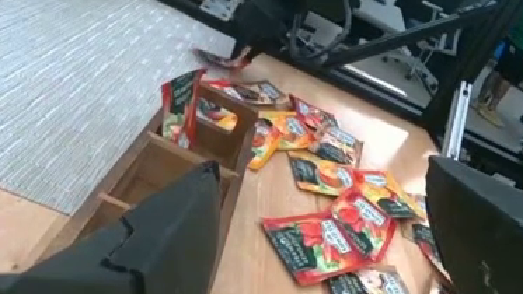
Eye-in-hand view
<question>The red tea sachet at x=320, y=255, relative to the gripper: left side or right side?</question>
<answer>Right</answer>
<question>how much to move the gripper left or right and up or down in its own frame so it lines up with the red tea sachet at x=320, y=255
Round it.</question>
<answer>Right by 1 inch; down by 7 inches</answer>
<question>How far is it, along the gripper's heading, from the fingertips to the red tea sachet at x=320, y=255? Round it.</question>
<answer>8 inches</answer>
